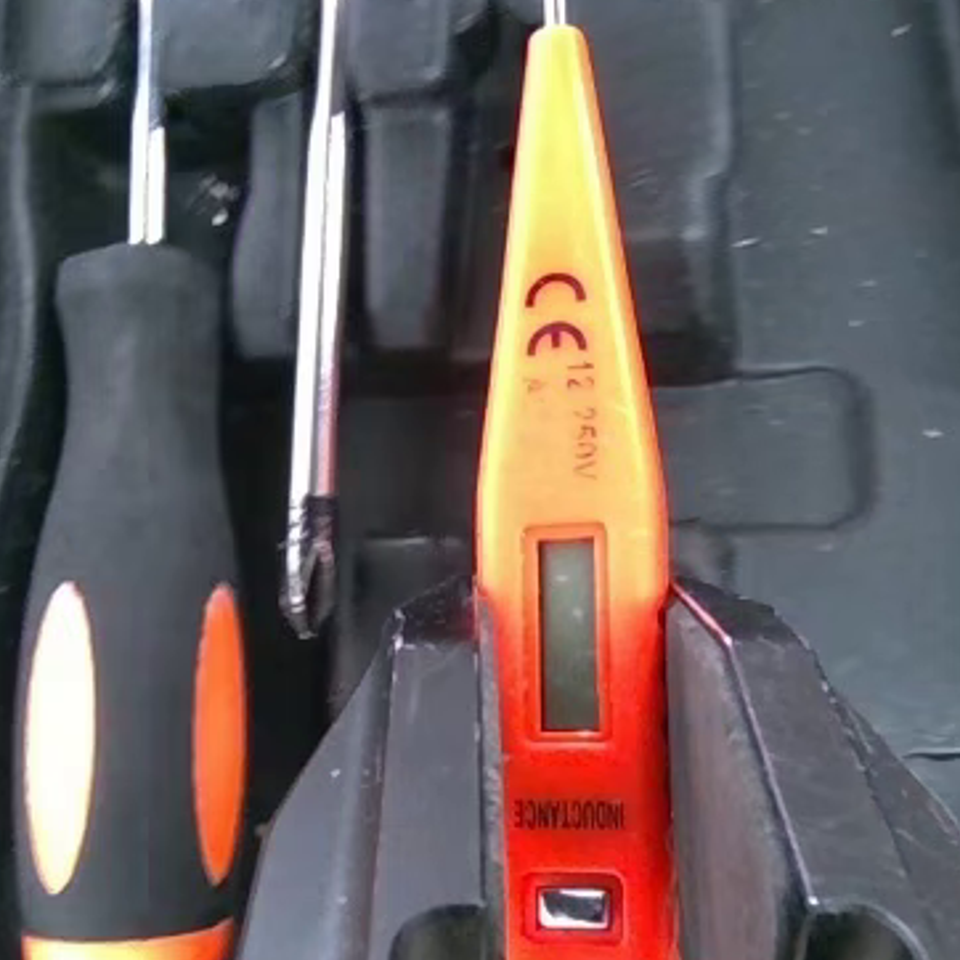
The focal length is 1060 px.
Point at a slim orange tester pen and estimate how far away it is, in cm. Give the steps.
Position in the image: (560, 449)
Edges: (475, 592), (669, 586)
Apparent span = √((669 − 475)² + (592 − 586)²) = 194 px
Real span ≈ 1.7 cm
Distance = focal length × real span ÷ apparent span = 1060 × 1.7 ÷ 194 = 9.3 cm
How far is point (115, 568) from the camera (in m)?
0.108
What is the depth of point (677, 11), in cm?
11.2
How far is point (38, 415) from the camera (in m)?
0.115
